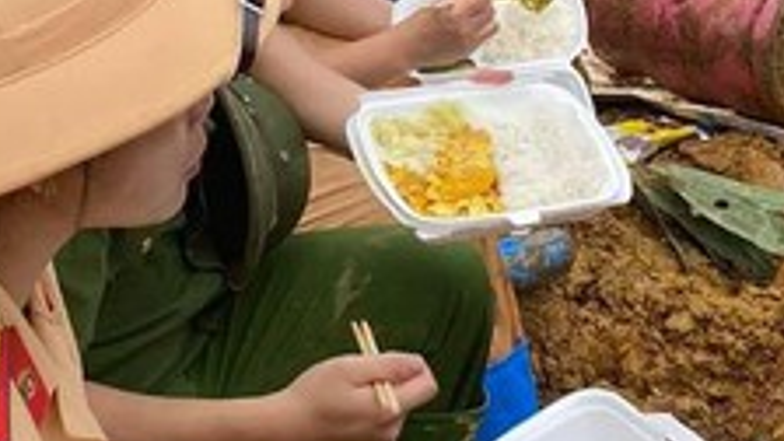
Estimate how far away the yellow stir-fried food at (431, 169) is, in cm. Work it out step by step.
Endpoints: (381, 162), (498, 162)
Real size ≈ 18.9 cm
Apparent size = 498 − 381 = 117 px
Focal length ≈ 1880 px
Distance from the camera = focal length × real size / apparent size = 1880 × 18.9 / 117 = 303.7 cm
